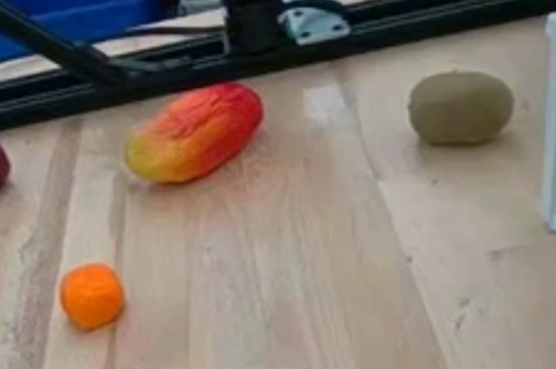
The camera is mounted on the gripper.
Q1. If the image is given a quarter turn counterclockwise, would the brown oval toy fruit at [461, 102] end up below or above the large red-yellow oblong fruit at [198, 134]?
A1. above

Q2. With x increasing toward the image's left edge, which of the brown oval toy fruit at [461, 102] or the large red-yellow oblong fruit at [198, 134] has the smaller x?
A2. the brown oval toy fruit

